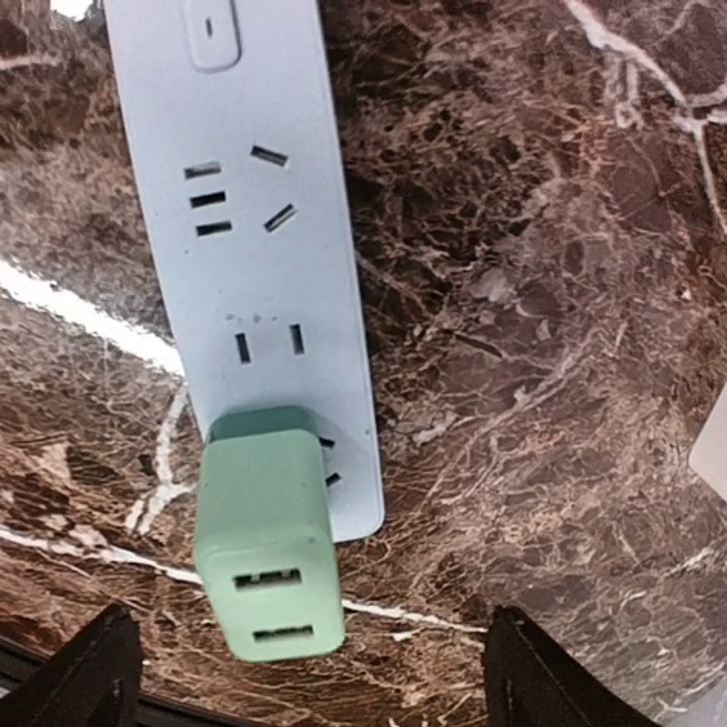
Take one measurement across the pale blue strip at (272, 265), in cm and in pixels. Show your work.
True size ~ 4.3 cm
Endpoints: (160, 282), (354, 253)
Size in the image = sqrt((354 - 160)**2 + (282 - 253)**2) = 196 px
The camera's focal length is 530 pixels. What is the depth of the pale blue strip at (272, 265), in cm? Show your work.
Distance = focal length * true size / size in the image = 530 * 4.3 / 196 = 11.6 cm
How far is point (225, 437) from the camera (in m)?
0.12
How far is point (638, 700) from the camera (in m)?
0.28
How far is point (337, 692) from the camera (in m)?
0.23
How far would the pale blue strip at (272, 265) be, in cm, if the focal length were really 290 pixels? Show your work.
Distance = focal length * true size / size in the image = 290 * 4.3 / 196 = 6.4 cm
